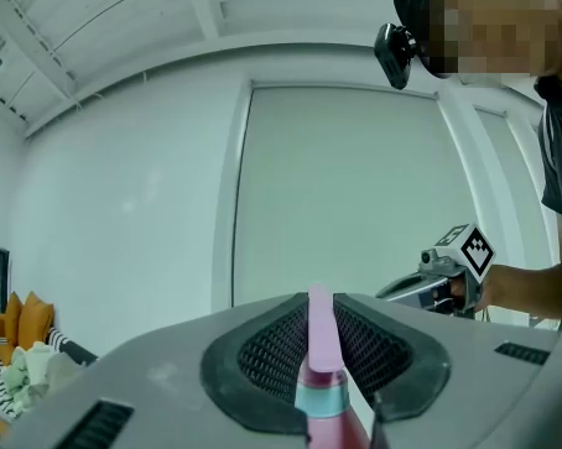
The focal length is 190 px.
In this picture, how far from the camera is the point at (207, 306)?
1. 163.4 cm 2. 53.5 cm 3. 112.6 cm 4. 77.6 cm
4
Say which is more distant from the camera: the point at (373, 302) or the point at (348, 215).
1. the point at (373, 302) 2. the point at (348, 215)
2
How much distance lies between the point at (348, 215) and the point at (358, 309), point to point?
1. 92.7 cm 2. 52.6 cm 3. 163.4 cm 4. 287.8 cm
1
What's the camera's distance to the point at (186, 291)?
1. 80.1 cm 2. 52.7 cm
1
